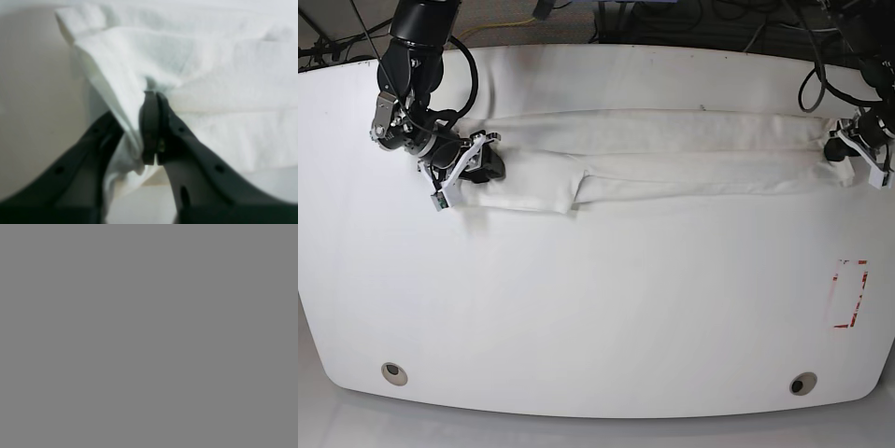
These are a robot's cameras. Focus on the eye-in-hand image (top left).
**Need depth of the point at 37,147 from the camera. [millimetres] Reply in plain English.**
Measured from the camera, the point at 37,147 is 111 millimetres away.

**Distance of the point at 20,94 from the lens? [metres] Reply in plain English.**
Along the camera's viewing axis, the point at 20,94 is 0.104 metres out.

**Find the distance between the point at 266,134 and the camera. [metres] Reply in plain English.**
From the viewpoint of this photo, the point at 266,134 is 0.151 metres away.

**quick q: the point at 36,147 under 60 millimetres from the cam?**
No.

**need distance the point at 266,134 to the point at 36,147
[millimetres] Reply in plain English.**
The 3D distance between the point at 266,134 and the point at 36,147 comes to 184 millimetres.

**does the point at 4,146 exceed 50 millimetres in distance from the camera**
Yes.

